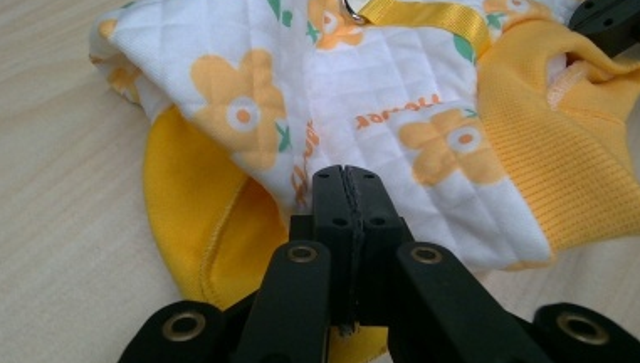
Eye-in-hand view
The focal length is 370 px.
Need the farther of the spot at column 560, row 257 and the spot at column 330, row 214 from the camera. the spot at column 560, row 257
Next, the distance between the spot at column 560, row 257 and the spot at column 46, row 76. 20.0 cm
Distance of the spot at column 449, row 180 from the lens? 9.4 cm
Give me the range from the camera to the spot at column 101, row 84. 13.6 cm
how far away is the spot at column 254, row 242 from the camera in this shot 9.9 cm
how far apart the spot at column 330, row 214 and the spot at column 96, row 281 7.5 cm
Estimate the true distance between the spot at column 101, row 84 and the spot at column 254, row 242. 9.2 cm
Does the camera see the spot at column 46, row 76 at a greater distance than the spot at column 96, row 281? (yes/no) yes
